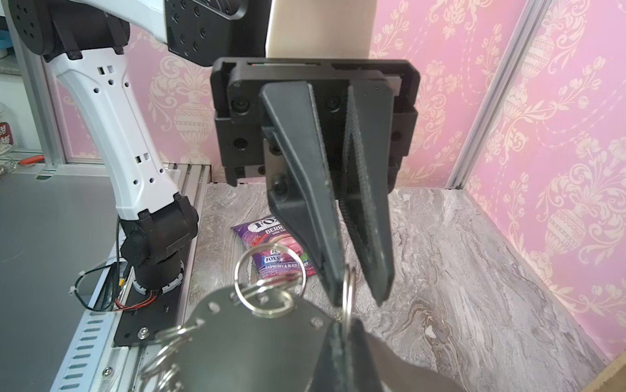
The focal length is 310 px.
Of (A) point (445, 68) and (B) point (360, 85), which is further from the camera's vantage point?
(A) point (445, 68)

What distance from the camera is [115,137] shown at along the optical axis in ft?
1.316

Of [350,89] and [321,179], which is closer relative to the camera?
[321,179]

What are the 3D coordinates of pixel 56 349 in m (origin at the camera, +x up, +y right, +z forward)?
(-0.177, -0.320, 0.456)

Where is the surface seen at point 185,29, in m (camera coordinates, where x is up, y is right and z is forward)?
(0.119, -0.096, 0.237)

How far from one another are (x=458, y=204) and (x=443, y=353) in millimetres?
442

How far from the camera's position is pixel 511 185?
772 millimetres

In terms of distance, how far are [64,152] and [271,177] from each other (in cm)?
75.2

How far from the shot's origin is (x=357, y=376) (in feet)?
0.245

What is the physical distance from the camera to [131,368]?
45.0cm

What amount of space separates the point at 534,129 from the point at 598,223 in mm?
241

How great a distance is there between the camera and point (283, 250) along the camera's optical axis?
1.898 ft

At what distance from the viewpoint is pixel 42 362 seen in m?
0.443

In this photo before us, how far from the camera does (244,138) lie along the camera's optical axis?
161 mm

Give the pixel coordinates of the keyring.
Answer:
[299,284]

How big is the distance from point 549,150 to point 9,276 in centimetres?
101.6

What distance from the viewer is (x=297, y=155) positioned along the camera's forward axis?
11.6cm

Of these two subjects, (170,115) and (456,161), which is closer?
(170,115)
